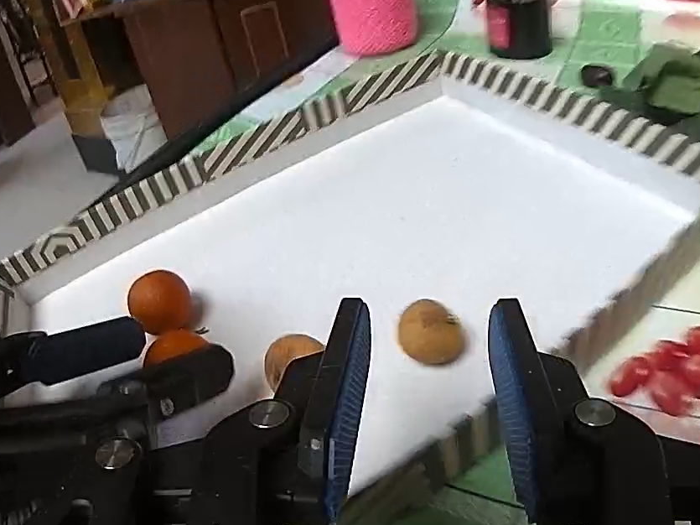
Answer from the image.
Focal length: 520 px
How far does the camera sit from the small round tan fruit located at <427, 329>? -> 0.180m
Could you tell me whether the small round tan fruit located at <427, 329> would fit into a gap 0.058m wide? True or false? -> true
